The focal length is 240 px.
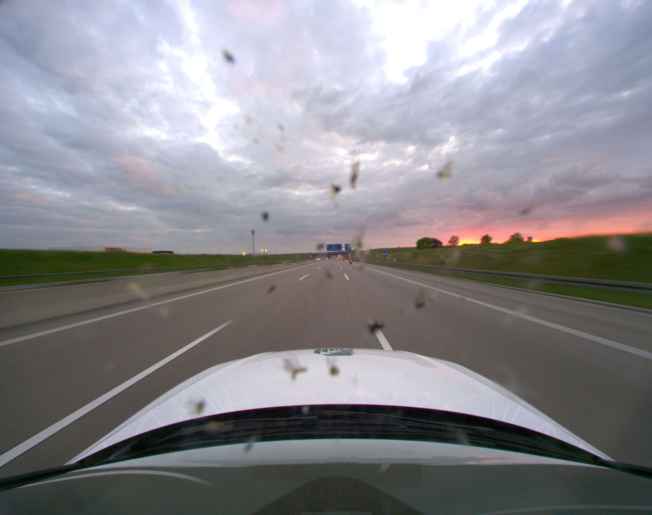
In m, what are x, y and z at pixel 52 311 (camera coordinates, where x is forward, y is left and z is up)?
(6.45, 7.36, -1.44)

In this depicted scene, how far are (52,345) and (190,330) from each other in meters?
2.19

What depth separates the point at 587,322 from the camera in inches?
213

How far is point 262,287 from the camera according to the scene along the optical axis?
13010 millimetres

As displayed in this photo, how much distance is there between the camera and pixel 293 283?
14.7 m

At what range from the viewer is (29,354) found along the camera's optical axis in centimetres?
396

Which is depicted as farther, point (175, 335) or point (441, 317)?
point (441, 317)

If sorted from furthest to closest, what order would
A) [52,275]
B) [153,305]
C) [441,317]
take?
[52,275]
[153,305]
[441,317]

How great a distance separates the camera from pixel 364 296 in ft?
30.8

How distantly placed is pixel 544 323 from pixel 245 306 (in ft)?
25.8

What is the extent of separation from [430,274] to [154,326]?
18.7 m

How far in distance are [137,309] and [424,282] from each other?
44.4 feet

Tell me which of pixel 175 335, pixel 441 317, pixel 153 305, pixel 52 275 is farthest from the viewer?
pixel 52 275

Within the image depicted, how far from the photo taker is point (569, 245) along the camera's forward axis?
1422 cm

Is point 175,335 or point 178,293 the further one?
point 178,293

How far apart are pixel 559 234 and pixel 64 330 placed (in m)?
22.4

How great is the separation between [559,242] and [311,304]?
54.2 feet

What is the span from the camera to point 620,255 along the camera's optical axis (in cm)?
1091

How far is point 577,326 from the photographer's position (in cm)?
515

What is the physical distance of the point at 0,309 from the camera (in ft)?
18.1

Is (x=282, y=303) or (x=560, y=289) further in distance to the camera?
(x=560, y=289)

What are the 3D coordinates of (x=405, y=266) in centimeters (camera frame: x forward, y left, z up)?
(3189, -979, -141)

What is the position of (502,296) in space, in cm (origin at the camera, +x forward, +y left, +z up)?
(900, -635, -148)
